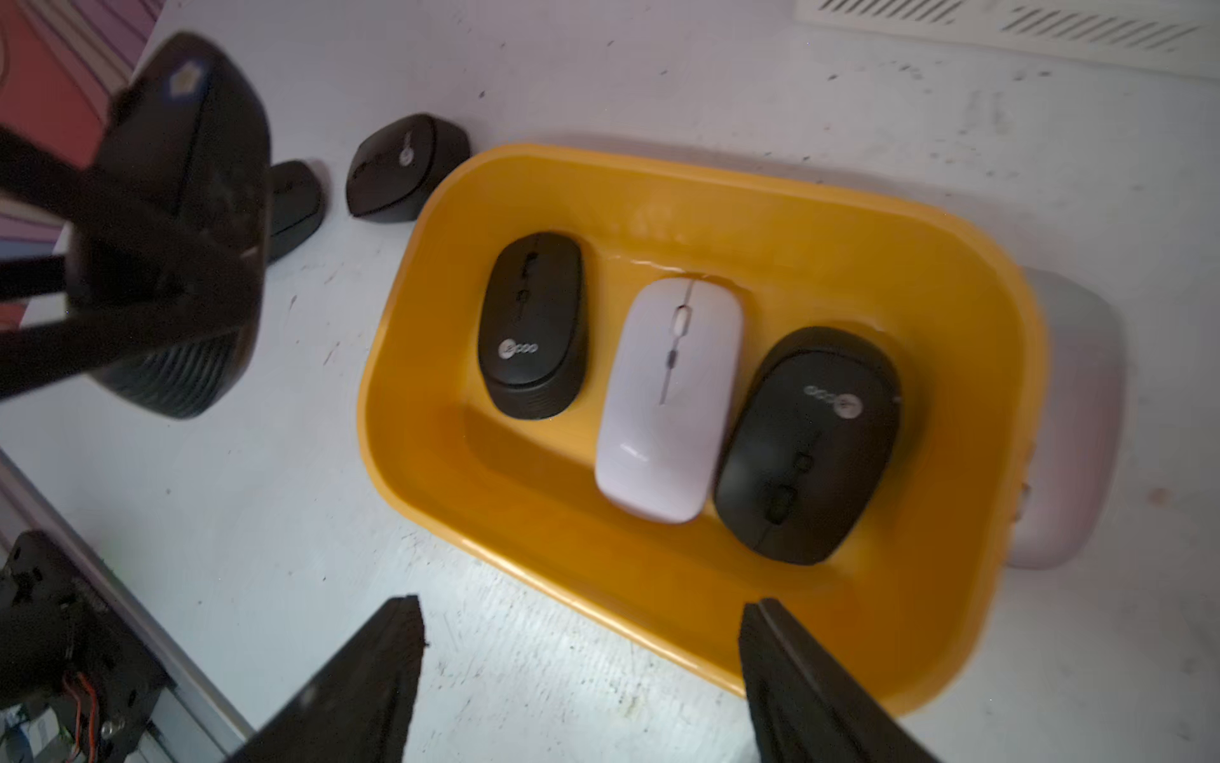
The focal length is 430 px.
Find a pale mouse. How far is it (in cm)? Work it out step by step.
Position in the image: (1069, 421)
Edge pixels: (1061, 563), (1077, 284)
Size in pixels = sqrt((1077 - 1061)**2 + (563 - 284)**2) = 279 px
Real size ~ 11.0 cm
Depth = focal length * real size / size in pixels = 430 * 11.0 / 279 = 17.0 cm
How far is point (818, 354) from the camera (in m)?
0.181
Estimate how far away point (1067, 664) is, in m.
0.167
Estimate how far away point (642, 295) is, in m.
0.215
